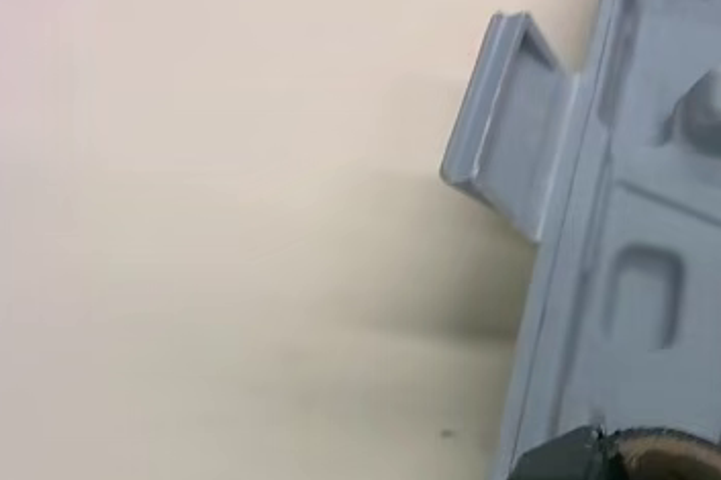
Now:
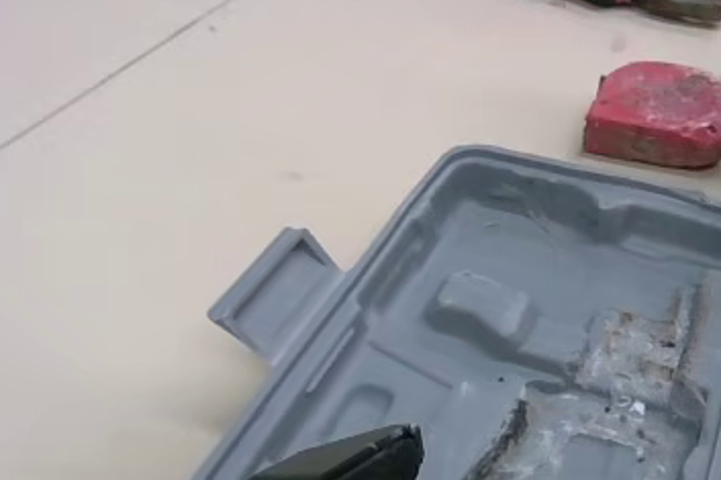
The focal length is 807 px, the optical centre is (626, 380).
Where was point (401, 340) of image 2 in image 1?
[663, 173]
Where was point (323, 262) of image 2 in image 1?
[551, 66]
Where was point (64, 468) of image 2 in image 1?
[261, 417]
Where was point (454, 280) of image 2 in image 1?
out of view
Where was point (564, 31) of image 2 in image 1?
out of view
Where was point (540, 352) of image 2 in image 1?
out of view
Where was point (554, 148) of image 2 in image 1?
out of view
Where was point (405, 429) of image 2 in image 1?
on the gripper
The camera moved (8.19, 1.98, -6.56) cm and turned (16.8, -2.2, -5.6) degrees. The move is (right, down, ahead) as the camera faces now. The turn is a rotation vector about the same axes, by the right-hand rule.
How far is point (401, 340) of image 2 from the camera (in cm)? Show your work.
Same point in image 1: (663, 173)
Lens distortion: small
With the camera's turn undone = (663, 173) rotated by (-16.8, 2.2, 5.6) degrees = (701, 419)
Parallax in x = 701 - 401 = 300 px
Pixels from centre = 701 - 626 = 75 px
Depth = (focal length × move right - pixels from centre × move ahead) / parallax = (807 × 8.19 - 75 × (-6.56)) / 300 = (6609.33 - (-492)) / 300 = 7101.33 / 300 = 23.7 cm
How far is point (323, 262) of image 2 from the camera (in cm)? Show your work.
Same point in image 1: (551, 66)
Lens distortion: small
With the camera's turn undone = (551, 66) rotated by (-16.8, 2.2, 5.6) degrees = (604, 313)
Parallax in x = 604 - 323 = 281 px
Pixels from centre = 604 - 626 = -22 px
Depth = (focal length × move right - pixels from centre × move ahead) / parallax = (807 × 8.19 - (-22) × (-6.56)) / 281 = (6609.33 - 144.32) / 281 = 6465.01 / 281 = 23.0 cm
